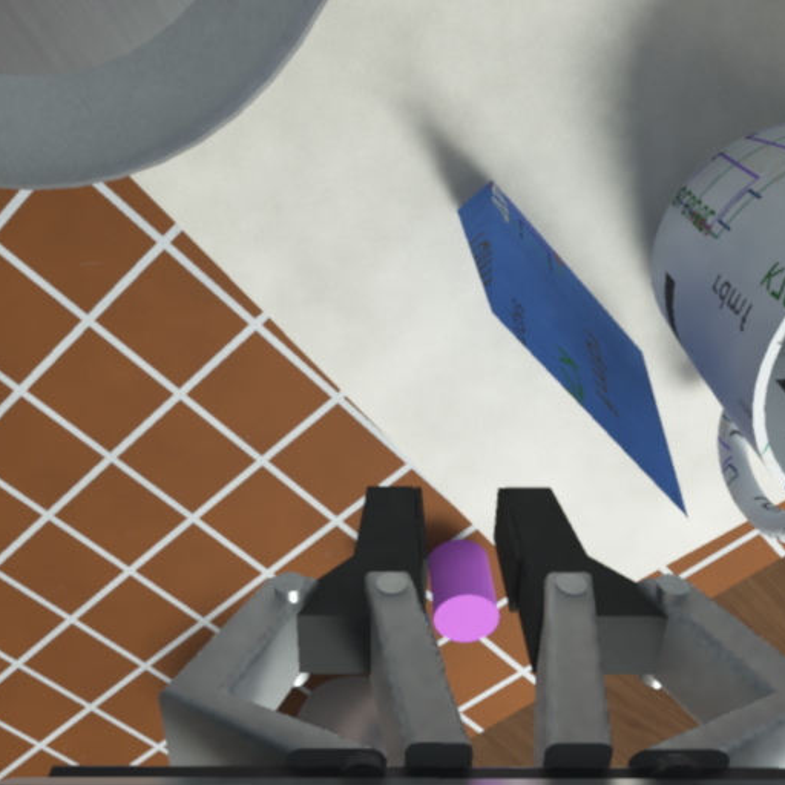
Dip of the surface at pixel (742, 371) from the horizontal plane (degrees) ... 90
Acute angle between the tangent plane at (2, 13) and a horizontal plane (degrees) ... 0
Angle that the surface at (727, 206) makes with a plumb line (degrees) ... 3
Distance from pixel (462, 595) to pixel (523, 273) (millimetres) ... 144
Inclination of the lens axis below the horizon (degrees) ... 60
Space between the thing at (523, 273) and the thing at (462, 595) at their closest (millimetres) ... 96
